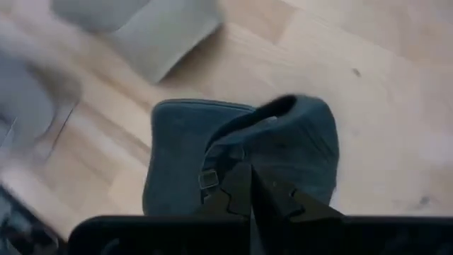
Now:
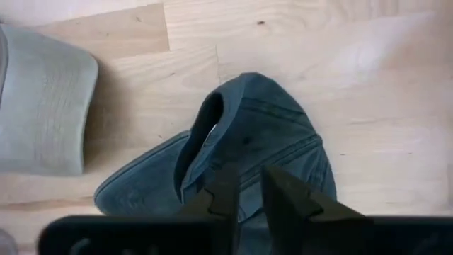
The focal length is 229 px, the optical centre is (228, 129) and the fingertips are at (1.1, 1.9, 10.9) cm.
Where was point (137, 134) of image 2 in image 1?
[209, 84]
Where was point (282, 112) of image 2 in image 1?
[322, 145]
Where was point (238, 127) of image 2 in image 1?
[283, 132]
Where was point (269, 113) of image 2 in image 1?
[311, 139]
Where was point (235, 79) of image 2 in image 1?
[310, 98]
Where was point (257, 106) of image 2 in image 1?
[307, 128]
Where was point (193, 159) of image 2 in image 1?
[239, 128]
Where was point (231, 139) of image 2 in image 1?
[272, 136]
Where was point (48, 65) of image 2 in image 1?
out of view
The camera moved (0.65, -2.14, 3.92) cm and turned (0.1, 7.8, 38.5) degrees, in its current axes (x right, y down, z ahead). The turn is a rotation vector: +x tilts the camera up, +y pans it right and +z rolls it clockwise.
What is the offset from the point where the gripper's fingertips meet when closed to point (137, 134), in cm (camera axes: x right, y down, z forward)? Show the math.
Match in image 1: (209, 84)
Lens distortion: small
With the camera's turn undone = (209, 84) rotated by (-0.1, -7.8, -38.5) degrees = (155, 116)
Shift in x = 155 − 137 = 18 px
Pixels from centre = 155 − 228 = -73 px
Depth = (focal length × move right − pixels from centre × move ahead) ÷ shift = (229 × 0.65 − (-73) × 3.92) ÷ 18 = (148.85 − (-286.16)) ÷ 18 = 435.01 ÷ 18 = 24.2 cm
Right of the camera = (x − centre x) × depth ÷ focal length = (137 − 228) × 24.2 ÷ 229 = -9.6 cm
Down from the camera = (y − centre y) × depth ÷ focal length = (134 − 129) × 24.2 ÷ 229 = 0.5 cm
Offset = (right, down, depth) − fingertips = (-9.6, 0.5, 24.2) − (1.1, 1.9, 10.9) = (-10.7, -1.4, 13.3) cm
Is that point where the fingertips would close? no
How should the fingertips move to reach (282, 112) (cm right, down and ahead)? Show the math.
Match in image 1: (322, 145)
Lens distortion: small
With the camera's turn undone = (322, 145) rotated by (-0.1, -7.8, -38.5) degrees = (280, 95)
Shift in y = 95 − 112 = -17 px
Pixels from centre = 95 − 129 = -34 px
Depth = (focal length × move down − pixels from centre × move ahead) ÷ shift = (229 × (-2.14) − (-34) × 3.92) ÷ (-17) = (-490.06 − (-133.28)) ÷ (-17) = -356.78 ÷ (-17) = 21.0 cm
Right of the camera = (x − centre x) × depth ÷ focal length = (282 − 228) × 21.0 ÷ 229 = 5.0 cm
Down from the camera = (y − centre y) × depth ÷ focal length = (112 − 129) × 21.0 ÷ 229 = -1.6 cm
Offset = (right, down, depth) − fingertips = (5.0, -1.6, 21.0) − (1.1, 1.9, 10.9) = (3.9, -3.5, 10.1) cm
Is that point where the fingertips would close? no
